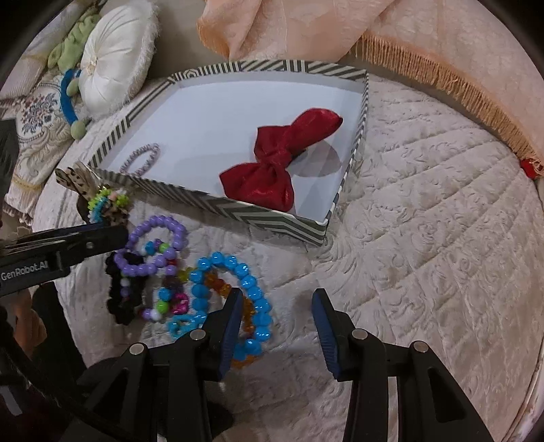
**Question:** What's the z-distance of point x=438, y=203 from the camera? [meters] A rough figure will do.
**Answer:** Roughly 0.14 metres

**Question:** the camera and point x=300, y=333 more than 0.07 metres apart? Return a boolean.
**Answer:** True

**Question:** Based on this photo, what's the distance between point x=300, y=333 and point x=160, y=239? [meters] A rough figure will do.
**Answer:** Roughly 0.14 metres

